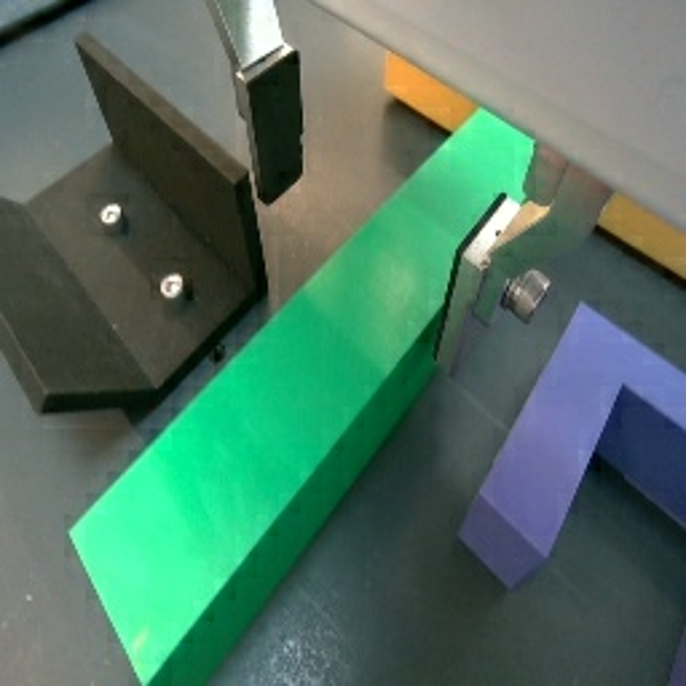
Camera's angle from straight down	35 degrees
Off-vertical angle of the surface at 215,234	2 degrees
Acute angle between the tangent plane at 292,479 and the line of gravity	89 degrees
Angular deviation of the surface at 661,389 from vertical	90 degrees
